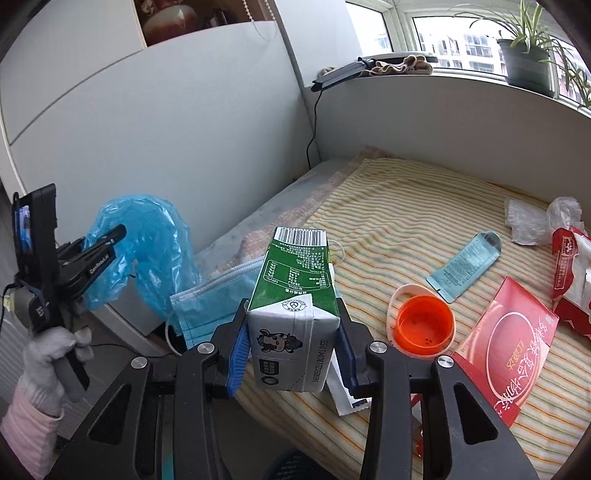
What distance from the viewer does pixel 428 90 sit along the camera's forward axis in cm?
26.9

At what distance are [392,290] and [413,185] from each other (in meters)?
0.20

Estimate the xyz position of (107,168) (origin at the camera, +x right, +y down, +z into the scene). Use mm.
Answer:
(-318, -123, 278)

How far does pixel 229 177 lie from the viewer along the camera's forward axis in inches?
17.29

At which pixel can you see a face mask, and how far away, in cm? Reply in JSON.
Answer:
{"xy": [218, 296], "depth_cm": 22.7}

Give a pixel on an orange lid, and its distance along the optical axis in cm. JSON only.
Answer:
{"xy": [424, 326], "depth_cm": 14.9}

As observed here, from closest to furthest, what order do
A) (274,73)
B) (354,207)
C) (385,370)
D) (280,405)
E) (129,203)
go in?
(385,370)
(280,405)
(129,203)
(354,207)
(274,73)

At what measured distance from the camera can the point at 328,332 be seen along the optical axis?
9.1cm

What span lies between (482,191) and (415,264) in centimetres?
19.3

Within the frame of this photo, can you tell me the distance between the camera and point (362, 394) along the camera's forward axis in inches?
2.44

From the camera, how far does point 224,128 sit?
39.4 cm

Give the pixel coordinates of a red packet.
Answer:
(510, 348)

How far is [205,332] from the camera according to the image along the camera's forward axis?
21.9cm

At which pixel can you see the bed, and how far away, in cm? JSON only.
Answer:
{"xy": [409, 206], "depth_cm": 28.1}

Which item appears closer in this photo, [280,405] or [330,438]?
[330,438]

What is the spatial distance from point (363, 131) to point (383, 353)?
1.492ft

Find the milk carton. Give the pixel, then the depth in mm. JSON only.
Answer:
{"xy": [293, 303], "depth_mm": 96}

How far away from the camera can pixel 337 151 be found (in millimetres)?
511

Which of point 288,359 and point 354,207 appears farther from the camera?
point 354,207

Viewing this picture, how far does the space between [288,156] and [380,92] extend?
255mm

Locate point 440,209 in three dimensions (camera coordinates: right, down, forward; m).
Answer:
(0.189, -0.041, 0.256)

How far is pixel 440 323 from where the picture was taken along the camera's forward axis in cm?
14.0
